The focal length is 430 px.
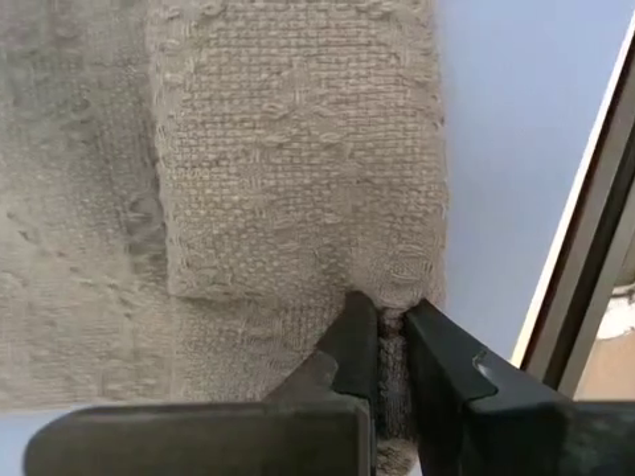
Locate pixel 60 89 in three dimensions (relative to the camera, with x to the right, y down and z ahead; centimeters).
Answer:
(-6.7, -3.9, 11.7)

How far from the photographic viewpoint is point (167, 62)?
0.10 metres

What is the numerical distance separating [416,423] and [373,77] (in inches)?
2.93

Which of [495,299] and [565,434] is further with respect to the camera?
[495,299]

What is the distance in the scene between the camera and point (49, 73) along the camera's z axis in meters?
0.12

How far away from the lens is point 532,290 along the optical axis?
0.13 m

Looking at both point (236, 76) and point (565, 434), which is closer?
point (565, 434)

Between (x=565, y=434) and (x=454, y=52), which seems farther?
(x=454, y=52)

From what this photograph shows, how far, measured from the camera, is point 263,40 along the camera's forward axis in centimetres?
9.8

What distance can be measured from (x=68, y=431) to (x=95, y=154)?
0.10 meters

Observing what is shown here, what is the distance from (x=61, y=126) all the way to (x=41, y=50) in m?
0.02

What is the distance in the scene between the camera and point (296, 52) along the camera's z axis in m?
0.10

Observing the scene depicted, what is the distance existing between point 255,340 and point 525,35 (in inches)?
4.62

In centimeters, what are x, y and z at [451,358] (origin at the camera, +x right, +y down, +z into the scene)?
(2.2, 2.0, 6.9)

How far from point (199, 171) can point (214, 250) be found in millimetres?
20

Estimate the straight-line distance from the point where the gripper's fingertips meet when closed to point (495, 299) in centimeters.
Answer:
4.7

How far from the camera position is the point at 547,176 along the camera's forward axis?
12.7 centimetres

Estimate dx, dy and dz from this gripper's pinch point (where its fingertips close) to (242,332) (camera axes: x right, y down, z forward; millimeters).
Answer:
(-39, 6, 11)

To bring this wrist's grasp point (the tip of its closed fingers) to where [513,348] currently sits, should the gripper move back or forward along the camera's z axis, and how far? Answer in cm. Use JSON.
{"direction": "forward", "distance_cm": 2.8}

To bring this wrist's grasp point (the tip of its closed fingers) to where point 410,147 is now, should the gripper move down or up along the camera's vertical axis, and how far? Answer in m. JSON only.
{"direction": "up", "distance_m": 0.041}

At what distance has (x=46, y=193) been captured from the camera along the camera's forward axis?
12.3 centimetres

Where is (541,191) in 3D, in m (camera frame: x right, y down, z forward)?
(0.070, -0.015, 0.128)

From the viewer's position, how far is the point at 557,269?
0.433 feet

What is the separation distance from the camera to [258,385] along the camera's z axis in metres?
0.12
